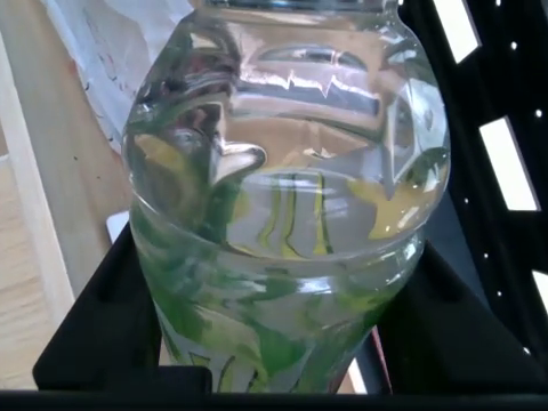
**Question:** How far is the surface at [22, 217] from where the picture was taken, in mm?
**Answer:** 238 mm

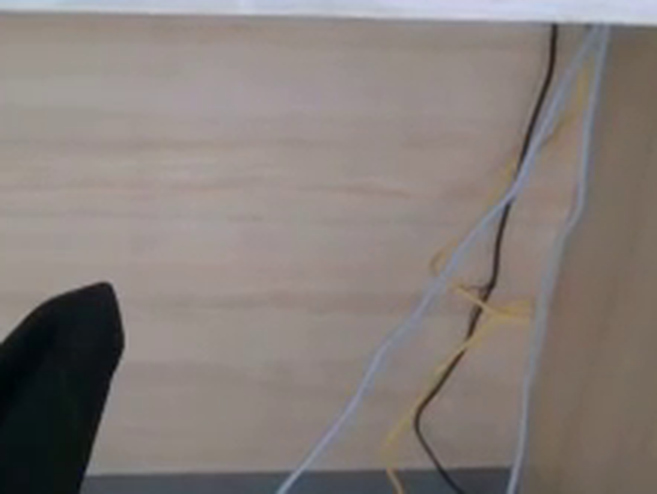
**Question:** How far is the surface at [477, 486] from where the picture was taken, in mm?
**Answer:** 1242 mm

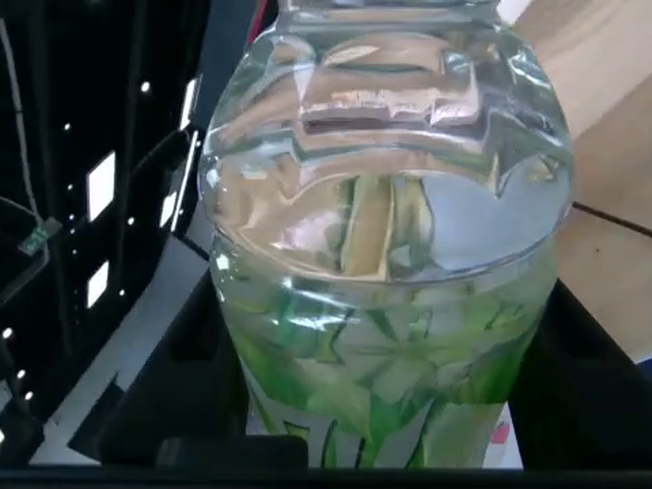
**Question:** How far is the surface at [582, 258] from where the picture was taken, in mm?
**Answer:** 389 mm

